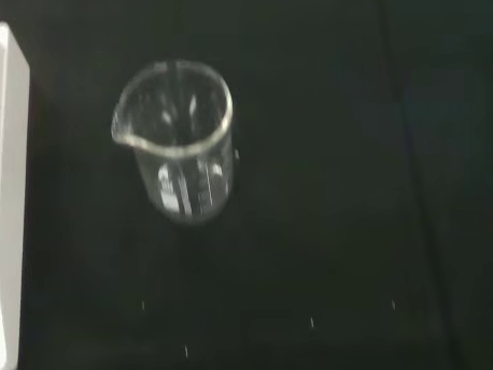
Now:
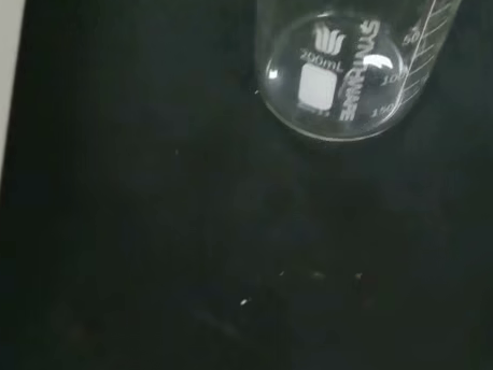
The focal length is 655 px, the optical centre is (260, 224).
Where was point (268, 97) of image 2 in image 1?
[154, 201]
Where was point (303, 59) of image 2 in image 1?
[161, 190]
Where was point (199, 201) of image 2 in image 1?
[121, 256]
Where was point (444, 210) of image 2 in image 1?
[242, 252]
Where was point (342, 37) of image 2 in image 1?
[174, 183]
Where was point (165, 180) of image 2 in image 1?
[104, 247]
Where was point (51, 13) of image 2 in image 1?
[41, 161]
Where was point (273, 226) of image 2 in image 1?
[158, 266]
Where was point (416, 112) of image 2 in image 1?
[231, 202]
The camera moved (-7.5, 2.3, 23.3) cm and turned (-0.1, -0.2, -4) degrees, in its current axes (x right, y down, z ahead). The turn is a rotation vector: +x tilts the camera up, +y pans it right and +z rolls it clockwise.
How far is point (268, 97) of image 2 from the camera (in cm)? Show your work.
Match in image 1: (154, 201)
Lens distortion: small
Corrected for the turn = (154, 201) rotated by (0.1, 0.2, 4) degrees = (158, 193)
Parallax in x = 158 - 268 = -110 px
Pixels from centre = 158 - 260 = -102 px
Depth = (focal length * move right - pixels from centre * move ahead) / parallax = (655 * (-7.5) - (-102) * 23.3) / (-110) = (-4912.5 - (-2376.6)) / (-110) = -2535.9 / (-110) = 23.1 cm
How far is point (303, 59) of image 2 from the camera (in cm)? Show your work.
Match in image 1: (161, 190)
Lens distortion: small
Corrected for the turn = (161, 190) rotated by (0.1, 0.2, 4) degrees = (166, 182)
Parallax in x = 166 - 303 = -137 px
Pixels from centre = 166 - 260 = -94 px
Depth = (focal length * move right - pixels from centre * move ahead) / parallax = (655 * (-7.5) - (-94) * 23.3) / (-137) = (-4912.5 - (-2190.2)) / (-137) = -2722.3 / (-137) = 19.9 cm
